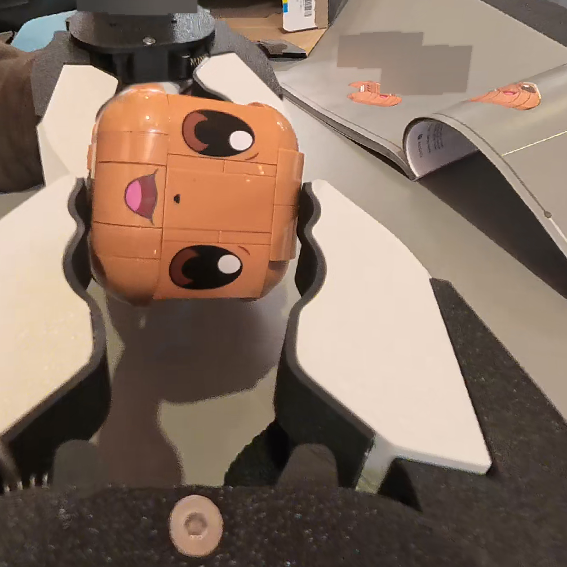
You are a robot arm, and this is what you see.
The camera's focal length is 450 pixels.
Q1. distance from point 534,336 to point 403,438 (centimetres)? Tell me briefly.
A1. Somewhere around 18.6 cm.

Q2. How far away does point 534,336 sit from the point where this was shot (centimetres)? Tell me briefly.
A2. 23.4 cm, roughly.

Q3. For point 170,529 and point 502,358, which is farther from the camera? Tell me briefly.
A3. Point 502,358.

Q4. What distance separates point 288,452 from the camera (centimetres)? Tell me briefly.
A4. It's about 20.1 cm away.

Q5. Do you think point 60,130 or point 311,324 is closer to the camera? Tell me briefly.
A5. Point 311,324 is in front.

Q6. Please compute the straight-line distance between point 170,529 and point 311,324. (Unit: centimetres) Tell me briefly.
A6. Estimated: 4.1 cm.

